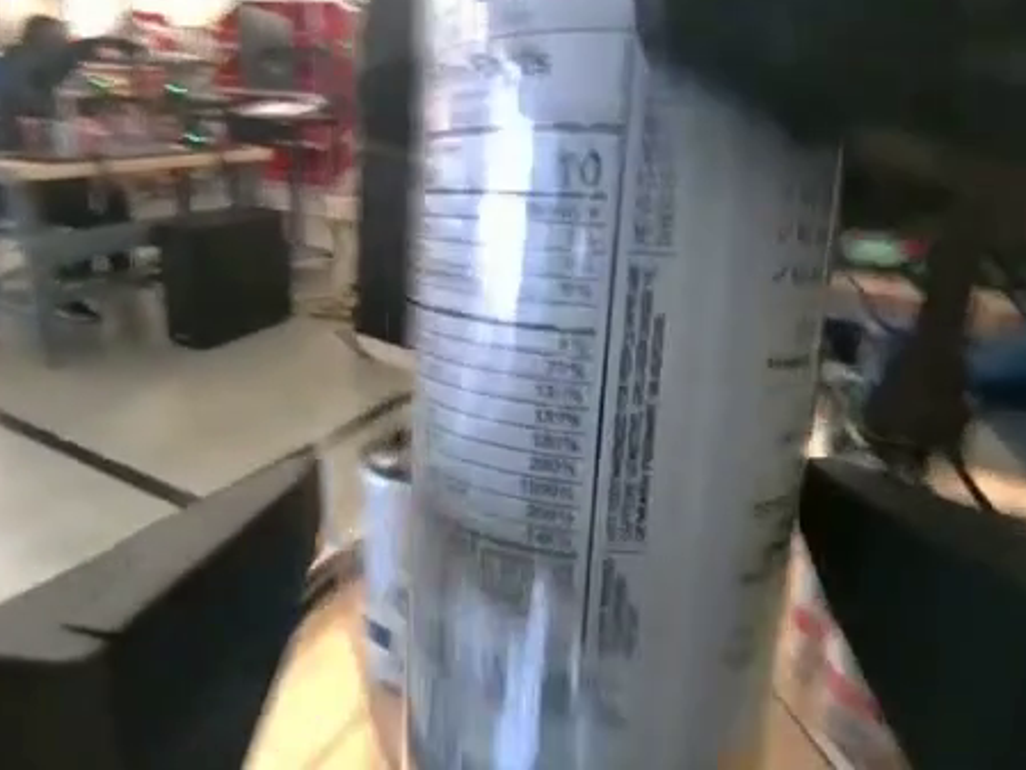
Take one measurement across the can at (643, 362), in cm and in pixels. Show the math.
Actual size ≈ 4.7 cm
Edges: (418, 354), (813, 369)
Size in the image = √((813 - 418)² + (369 - 354)²) = 395 px
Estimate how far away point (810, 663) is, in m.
0.506
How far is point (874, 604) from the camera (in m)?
0.089
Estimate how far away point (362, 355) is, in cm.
345.1
